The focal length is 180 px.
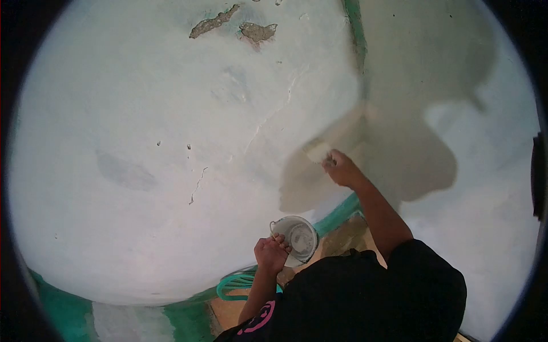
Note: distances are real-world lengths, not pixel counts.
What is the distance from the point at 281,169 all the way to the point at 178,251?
0.540m

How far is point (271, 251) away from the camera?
455mm

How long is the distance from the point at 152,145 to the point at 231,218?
415 mm

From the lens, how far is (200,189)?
1.429 feet

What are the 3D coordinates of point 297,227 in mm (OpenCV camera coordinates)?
(86, 218, 732)

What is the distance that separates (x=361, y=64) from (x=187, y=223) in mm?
705

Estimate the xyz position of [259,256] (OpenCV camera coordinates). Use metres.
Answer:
(-0.047, 0.215, 0.438)

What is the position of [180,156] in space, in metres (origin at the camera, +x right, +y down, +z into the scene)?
(-0.208, -0.044, 0.337)

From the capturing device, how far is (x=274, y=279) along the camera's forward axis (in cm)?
43.1

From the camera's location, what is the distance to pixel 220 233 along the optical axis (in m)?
0.666

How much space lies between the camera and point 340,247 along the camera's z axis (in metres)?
1.872

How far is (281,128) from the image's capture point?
430 millimetres

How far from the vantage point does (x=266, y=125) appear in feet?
1.305

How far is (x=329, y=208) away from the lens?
1145mm

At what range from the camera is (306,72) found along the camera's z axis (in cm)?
33.6

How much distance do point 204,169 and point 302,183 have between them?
38.5 cm
